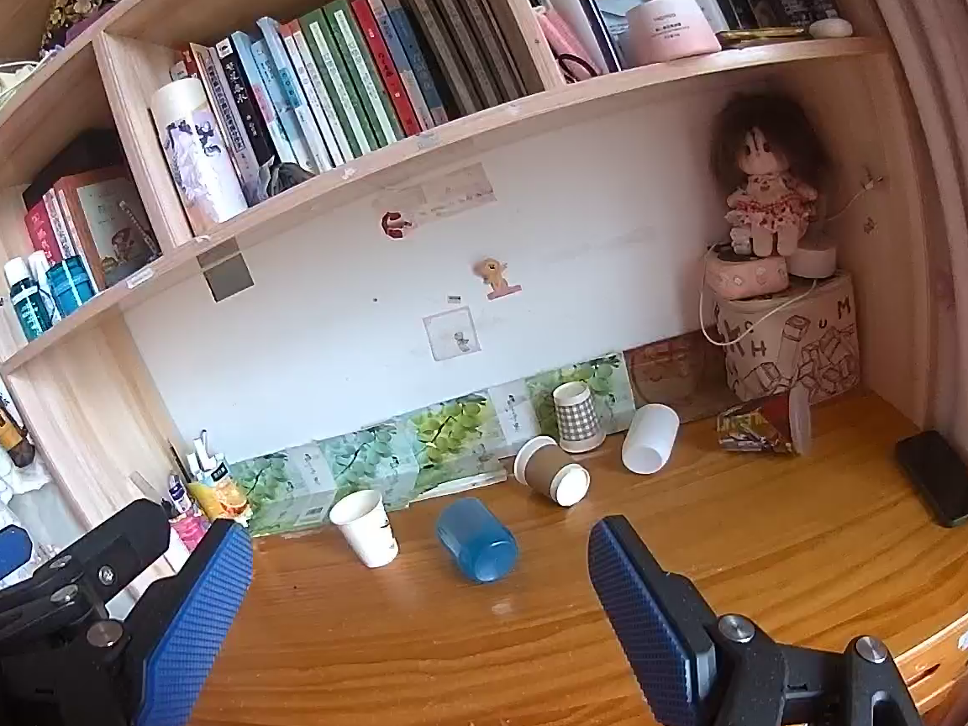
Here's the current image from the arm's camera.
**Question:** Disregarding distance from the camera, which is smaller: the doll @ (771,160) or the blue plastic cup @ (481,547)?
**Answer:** the blue plastic cup

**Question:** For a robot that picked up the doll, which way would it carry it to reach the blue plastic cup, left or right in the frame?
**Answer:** left

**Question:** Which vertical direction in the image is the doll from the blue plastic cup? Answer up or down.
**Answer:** up

